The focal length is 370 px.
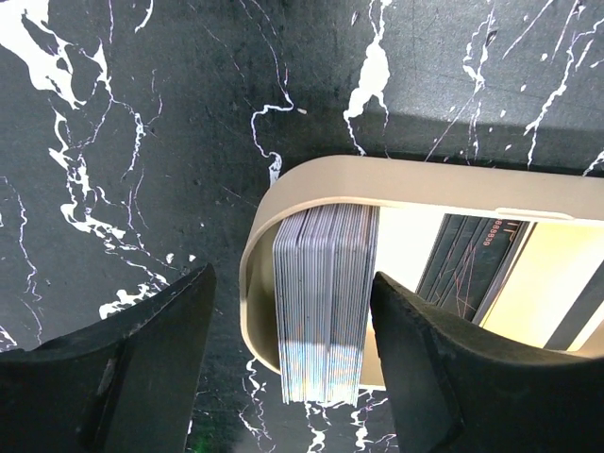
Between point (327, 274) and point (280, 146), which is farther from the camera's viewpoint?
point (280, 146)

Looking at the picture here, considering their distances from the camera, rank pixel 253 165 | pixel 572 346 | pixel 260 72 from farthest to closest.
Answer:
pixel 572 346 > pixel 253 165 > pixel 260 72

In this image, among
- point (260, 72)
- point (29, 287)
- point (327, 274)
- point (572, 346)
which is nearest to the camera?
point (327, 274)

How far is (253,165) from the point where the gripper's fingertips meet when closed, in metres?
0.050

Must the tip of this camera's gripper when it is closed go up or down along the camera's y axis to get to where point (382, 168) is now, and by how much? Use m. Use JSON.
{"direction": "up", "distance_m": 0.041}

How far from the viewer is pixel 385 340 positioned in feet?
0.398

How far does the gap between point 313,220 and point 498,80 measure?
8.7cm

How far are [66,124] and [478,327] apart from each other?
0.168 m

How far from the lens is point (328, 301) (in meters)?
0.122

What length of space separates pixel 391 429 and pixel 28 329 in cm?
26.0

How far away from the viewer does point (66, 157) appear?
6.36 inches

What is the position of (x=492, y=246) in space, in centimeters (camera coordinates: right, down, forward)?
(8.9, 0.8, 16.7)

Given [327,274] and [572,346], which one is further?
[572,346]

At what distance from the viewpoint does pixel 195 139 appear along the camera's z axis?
6.04 inches

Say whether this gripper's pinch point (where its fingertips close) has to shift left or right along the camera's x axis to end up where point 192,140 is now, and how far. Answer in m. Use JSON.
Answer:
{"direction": "left", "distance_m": 0.041}

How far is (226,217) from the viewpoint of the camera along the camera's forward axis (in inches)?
6.88

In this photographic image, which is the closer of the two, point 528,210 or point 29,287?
point 528,210

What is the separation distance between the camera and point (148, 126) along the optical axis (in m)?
0.152

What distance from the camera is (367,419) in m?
0.268

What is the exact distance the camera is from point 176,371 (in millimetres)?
102

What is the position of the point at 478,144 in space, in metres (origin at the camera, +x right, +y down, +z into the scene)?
(0.074, -0.034, 0.148)

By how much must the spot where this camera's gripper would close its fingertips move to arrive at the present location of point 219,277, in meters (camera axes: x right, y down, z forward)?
(-0.038, 0.007, 0.048)

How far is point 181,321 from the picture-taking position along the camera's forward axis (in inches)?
4.22

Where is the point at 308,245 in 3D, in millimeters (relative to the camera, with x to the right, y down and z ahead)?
(4, 5, 110)

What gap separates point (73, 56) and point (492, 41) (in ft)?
0.500

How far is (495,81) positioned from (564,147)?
0.043m
